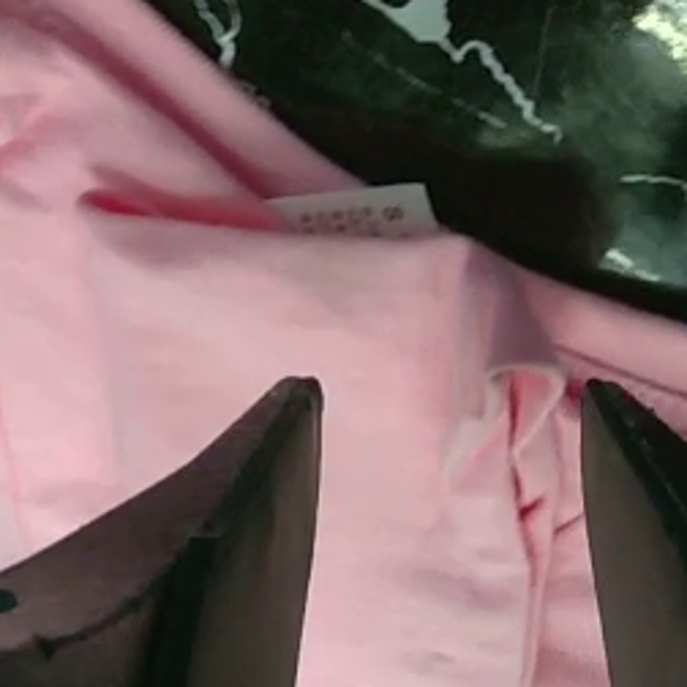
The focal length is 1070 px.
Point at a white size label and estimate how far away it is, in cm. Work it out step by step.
Pixel: (399, 208)
Endpoints: (276, 212), (432, 212)
Size in pixels = 432 − 276 = 156 px
True size ≈ 2.5 cm
Distance = focal length × true size ÷ size in pixels = 1070 × 2.5 ÷ 156 = 17.1 cm
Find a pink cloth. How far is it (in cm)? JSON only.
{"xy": [4, 276], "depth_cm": 20.3}
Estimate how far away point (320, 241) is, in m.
0.156
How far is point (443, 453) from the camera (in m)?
0.179
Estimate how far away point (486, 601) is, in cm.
20.8
